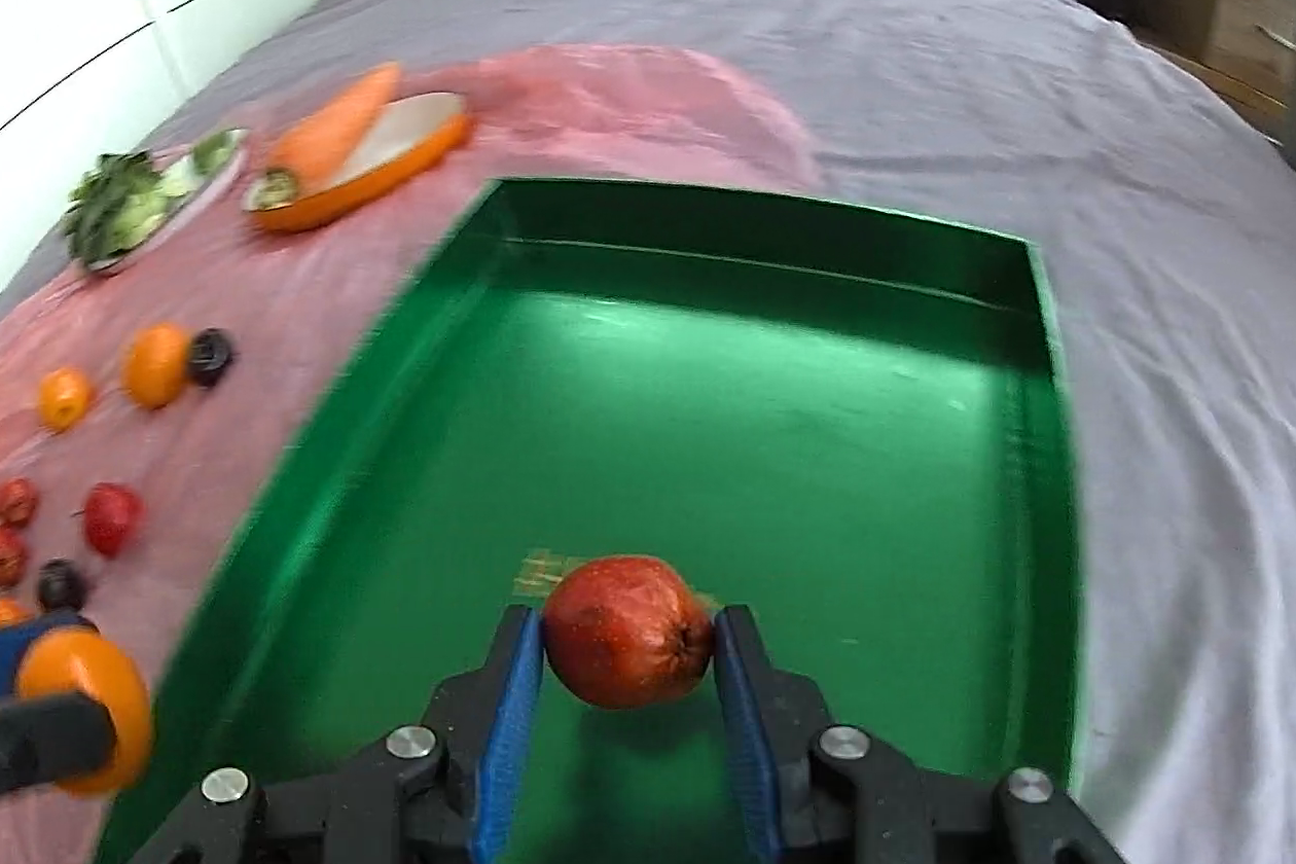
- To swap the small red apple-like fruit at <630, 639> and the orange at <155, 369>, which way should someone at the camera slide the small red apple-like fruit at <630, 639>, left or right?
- Left
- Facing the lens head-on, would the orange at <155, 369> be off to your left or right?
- Right
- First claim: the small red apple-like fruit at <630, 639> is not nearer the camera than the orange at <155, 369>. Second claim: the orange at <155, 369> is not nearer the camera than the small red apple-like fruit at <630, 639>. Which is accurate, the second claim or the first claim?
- The second claim
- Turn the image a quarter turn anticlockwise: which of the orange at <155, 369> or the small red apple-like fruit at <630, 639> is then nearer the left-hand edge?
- The orange
